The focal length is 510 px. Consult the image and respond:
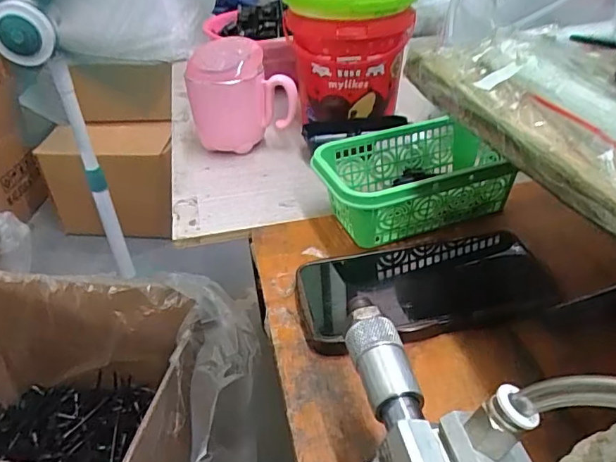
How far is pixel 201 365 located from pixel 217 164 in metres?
0.259

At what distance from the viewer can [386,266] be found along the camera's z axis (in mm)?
397

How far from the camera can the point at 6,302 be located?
2.749 ft

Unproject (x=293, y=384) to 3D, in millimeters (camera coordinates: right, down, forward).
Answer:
(-9, 89, 295)

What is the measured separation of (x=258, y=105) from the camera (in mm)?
535

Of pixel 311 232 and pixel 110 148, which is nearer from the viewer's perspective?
pixel 311 232

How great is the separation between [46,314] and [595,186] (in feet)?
2.811

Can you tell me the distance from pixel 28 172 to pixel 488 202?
5.412 ft

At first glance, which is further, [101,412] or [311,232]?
[101,412]

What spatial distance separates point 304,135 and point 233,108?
0.082 meters

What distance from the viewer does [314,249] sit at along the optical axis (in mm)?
389

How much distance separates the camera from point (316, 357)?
309mm

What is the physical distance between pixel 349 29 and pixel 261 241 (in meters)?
0.217

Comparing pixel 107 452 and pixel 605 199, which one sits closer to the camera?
pixel 605 199

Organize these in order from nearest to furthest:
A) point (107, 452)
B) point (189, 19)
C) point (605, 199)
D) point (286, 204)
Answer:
point (605, 199), point (286, 204), point (107, 452), point (189, 19)

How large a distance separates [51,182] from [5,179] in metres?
0.144

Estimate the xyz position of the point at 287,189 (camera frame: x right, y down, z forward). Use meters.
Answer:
(-0.019, -0.039, 0.470)

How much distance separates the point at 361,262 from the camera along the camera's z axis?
1.306ft

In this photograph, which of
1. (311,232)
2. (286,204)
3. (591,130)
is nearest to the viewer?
(591,130)

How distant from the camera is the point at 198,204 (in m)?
0.465

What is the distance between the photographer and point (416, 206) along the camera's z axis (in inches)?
14.79

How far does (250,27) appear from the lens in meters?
0.649

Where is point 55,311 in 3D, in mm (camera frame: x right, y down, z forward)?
(-413, 131, 833)
